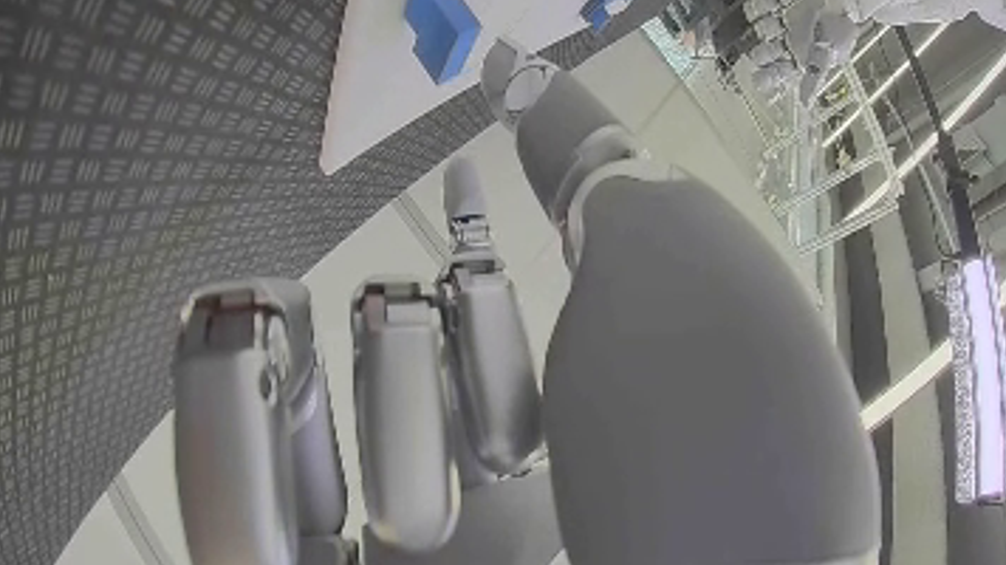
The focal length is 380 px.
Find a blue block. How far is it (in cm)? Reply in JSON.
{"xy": [442, 21], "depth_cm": 11.2}
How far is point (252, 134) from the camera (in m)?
0.105
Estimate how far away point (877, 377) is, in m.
2.078
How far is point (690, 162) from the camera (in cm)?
137.6
